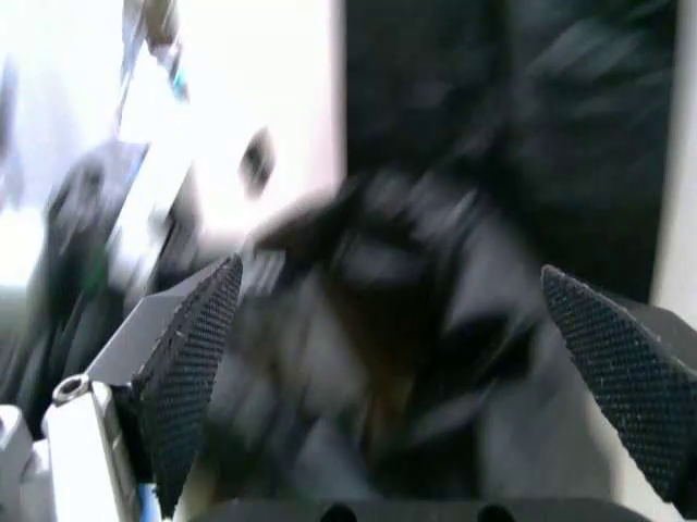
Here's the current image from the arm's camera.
The spot at pixel column 484, row 187 sits 38.2 cm from the camera.
Relative to the camera, the spot at pixel column 366, row 162 sits at a depth of 42.0 cm.
The straight-line distance between the spot at pixel column 484, row 187 and the spot at pixel column 366, row 162 is 13.3 cm.
The distance between the lens and the spot at pixel column 453, row 170 is 39.8 cm.
